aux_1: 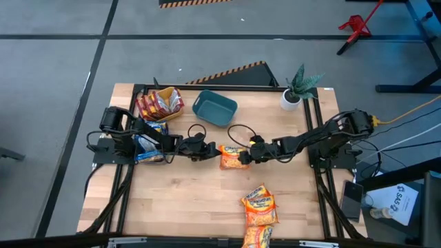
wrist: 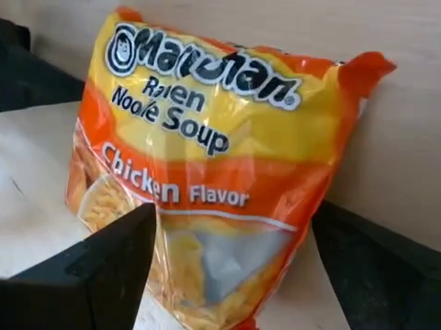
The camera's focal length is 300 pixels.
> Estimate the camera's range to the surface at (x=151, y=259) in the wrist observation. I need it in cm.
Around 9.4 centimeters.
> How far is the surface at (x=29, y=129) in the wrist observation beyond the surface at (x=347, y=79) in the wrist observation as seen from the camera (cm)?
The surface at (x=29, y=129) in the wrist observation is 15.4 centimeters farther back.
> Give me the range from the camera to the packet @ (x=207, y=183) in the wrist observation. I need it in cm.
It's roughly 10.3 centimeters from the lens.
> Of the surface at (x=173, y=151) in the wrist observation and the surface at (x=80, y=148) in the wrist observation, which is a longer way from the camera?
It would be the surface at (x=80, y=148) in the wrist observation.
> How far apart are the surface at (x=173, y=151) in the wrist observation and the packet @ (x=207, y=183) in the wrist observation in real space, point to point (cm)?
Looks like 1.8 centimeters.
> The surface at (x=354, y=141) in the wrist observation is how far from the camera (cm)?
The camera is 10.9 centimeters from the surface at (x=354, y=141) in the wrist observation.
